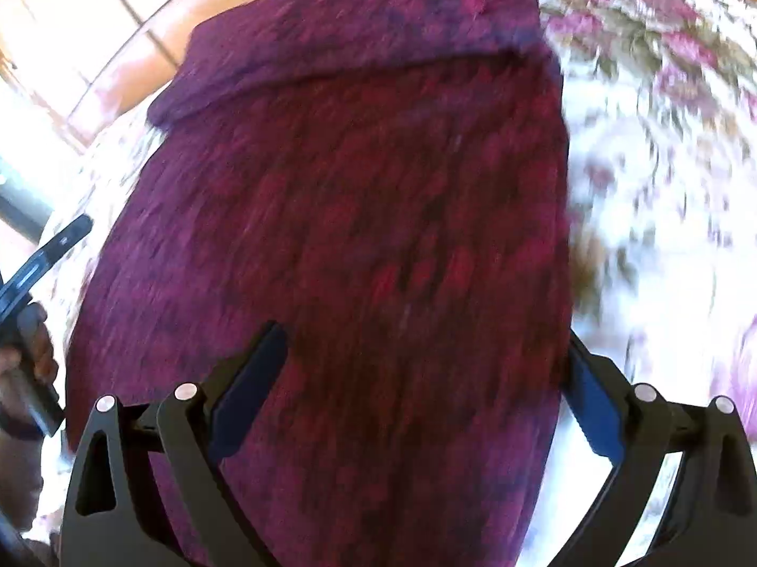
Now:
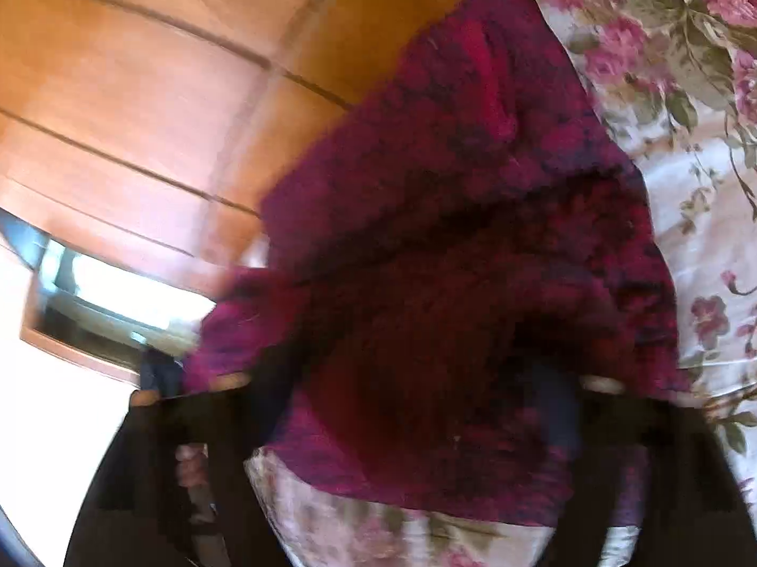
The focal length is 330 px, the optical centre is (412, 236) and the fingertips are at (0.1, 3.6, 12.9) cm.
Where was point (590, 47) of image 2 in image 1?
[556, 14]
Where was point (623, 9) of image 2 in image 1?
[595, 9]
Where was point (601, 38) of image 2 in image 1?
[567, 14]
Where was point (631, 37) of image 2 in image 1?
[590, 22]
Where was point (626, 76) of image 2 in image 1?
[574, 36]
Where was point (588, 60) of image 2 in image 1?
[551, 19]
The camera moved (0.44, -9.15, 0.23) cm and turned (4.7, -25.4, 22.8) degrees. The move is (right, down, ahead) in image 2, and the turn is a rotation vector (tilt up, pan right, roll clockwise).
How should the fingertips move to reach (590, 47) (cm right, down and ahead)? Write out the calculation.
Match in image 1: (556, 14)
Lens distortion: too large to triangulate
Estimated depth: about 16.4 cm
Right of the camera: about 11.6 cm
Down from the camera: about -12.3 cm
From the fingertips = (right, down, depth) - fingertips = (11.6, -12.3, 16.4) - (0.1, 3.6, 12.9) = (11.5, -15.9, 3.5) cm
Between the fingers? no
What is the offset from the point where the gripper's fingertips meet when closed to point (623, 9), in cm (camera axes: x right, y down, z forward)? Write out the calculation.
Match in image 1: (595, 9)
Lens distortion: too large to triangulate
Estimated depth: about 14.6 cm
Right of the camera: about 14.2 cm
Down from the camera: about -15.2 cm
From the fingertips = (right, down, depth) - fingertips = (14.2, -15.2, 14.6) - (0.1, 3.6, 12.9) = (14.1, -18.8, 1.7) cm
Between the fingers? no
